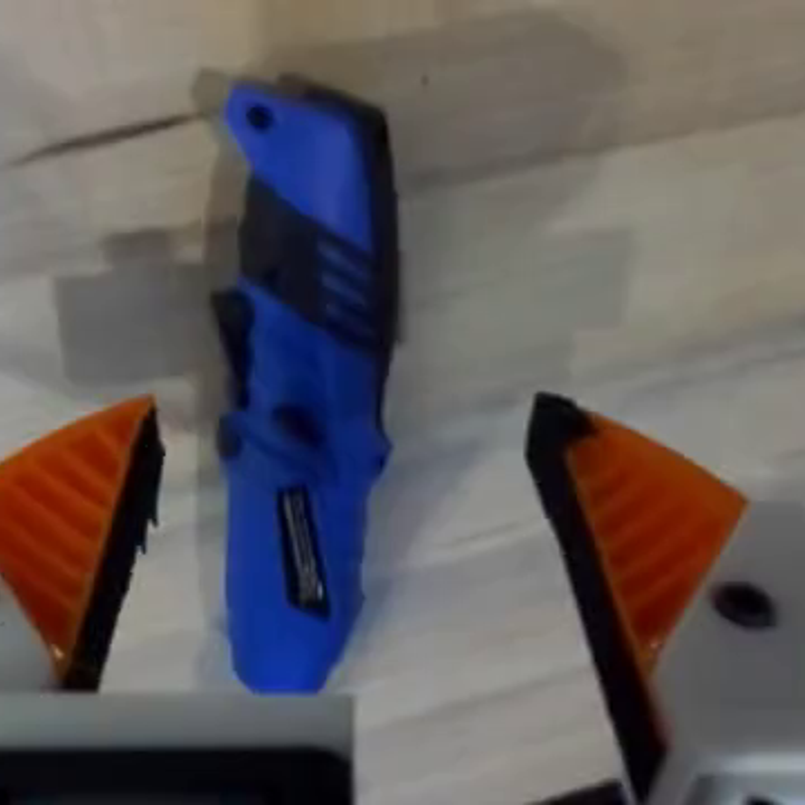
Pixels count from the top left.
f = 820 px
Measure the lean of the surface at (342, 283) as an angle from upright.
86°.
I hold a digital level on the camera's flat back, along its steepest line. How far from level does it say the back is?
32°.
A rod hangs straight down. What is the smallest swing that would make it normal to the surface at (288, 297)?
19°.
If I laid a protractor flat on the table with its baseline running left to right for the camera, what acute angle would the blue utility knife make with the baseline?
85°.
